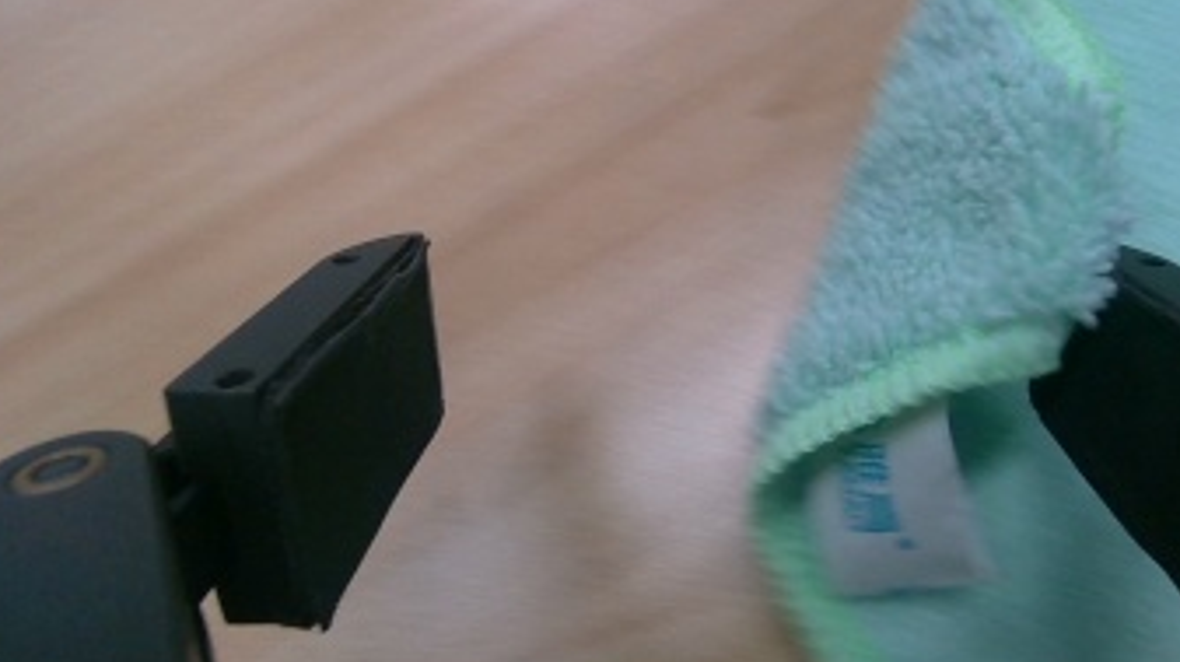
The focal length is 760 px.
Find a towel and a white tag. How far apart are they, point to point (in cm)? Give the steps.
Towel: pixel (1160, 57), depth ≈ 13.2 cm
White tag: pixel (887, 506), depth ≈ 9.2 cm
Gap across the image ≈ 8.9 cm
Depth gap = 13.2 − 9.2 = 4.0 cm
Straight-line distance = √(gap across the image² + depth gap²) = √(8.9² + 4.0²) = 9.8 cm
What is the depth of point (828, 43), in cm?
14.3
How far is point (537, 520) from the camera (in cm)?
11.8
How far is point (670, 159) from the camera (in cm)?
13.8
